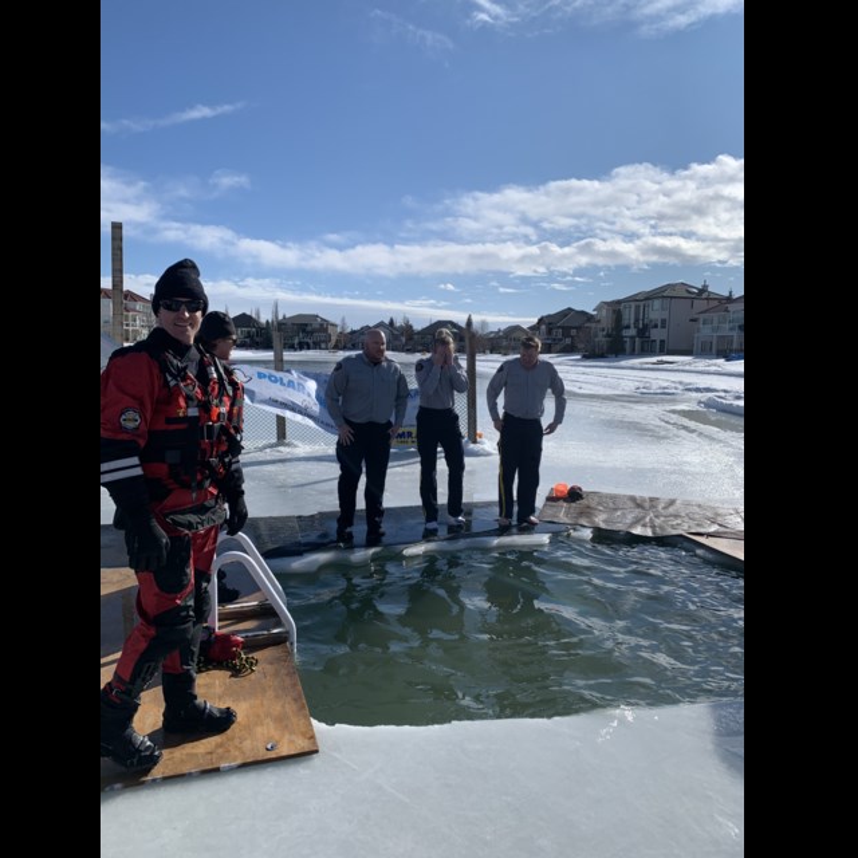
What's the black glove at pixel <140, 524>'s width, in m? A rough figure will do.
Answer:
0.1 m
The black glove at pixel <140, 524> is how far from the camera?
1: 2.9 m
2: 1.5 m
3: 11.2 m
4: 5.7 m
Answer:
1
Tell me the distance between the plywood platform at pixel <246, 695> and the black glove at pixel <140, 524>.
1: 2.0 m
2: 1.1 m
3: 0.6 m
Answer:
2
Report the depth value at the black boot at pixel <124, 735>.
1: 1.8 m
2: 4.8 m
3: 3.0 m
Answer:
3
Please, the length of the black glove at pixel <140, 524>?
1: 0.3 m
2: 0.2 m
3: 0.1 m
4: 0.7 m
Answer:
1
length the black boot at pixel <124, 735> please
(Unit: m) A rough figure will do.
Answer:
0.3 m
